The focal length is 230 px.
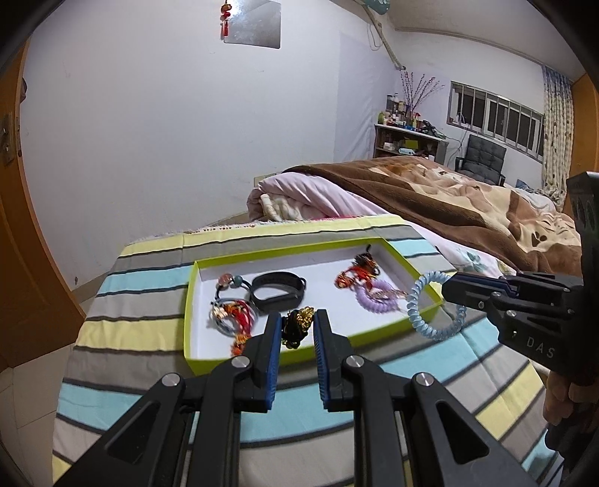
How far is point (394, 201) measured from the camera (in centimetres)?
63.6

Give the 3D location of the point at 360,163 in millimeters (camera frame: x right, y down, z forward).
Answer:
(264, -383, 862)

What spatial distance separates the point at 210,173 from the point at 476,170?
2.333m

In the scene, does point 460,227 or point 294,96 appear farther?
point 294,96

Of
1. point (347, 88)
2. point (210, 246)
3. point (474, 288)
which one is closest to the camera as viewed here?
point (474, 288)

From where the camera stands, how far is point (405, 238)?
1.302 ft

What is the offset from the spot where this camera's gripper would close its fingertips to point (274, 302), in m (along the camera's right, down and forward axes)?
(-0.023, 0.015, 0.117)

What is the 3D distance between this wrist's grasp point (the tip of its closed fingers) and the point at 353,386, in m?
0.065

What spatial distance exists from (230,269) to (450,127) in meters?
2.661

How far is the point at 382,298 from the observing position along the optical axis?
0.878 feet

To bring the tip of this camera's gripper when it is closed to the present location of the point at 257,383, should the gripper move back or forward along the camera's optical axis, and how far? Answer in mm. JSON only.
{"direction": "back", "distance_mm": 61}

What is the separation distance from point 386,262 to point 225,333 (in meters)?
0.250

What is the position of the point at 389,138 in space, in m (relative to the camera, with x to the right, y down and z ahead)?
(1.009, -1.283, 2.104)

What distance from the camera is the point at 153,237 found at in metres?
0.388

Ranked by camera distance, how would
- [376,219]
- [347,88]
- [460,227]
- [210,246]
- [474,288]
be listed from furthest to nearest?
1. [347,88]
2. [460,227]
3. [376,219]
4. [210,246]
5. [474,288]

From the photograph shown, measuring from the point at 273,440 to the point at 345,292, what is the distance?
0.195 metres

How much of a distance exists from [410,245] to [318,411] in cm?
32.4

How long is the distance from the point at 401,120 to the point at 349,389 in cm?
271.3

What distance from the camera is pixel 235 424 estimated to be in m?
0.052

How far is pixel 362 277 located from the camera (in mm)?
290

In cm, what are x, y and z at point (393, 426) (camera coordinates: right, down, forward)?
(2.7, 4.6, 4.6)

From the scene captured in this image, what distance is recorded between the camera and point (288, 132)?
1.385 m

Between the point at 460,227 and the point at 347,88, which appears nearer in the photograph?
the point at 460,227

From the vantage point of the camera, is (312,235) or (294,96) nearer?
(312,235)

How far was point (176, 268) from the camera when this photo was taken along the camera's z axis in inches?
12.47

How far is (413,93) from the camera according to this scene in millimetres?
1830

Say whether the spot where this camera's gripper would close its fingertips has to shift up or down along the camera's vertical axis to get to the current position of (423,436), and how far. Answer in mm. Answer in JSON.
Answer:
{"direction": "down", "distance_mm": 17}
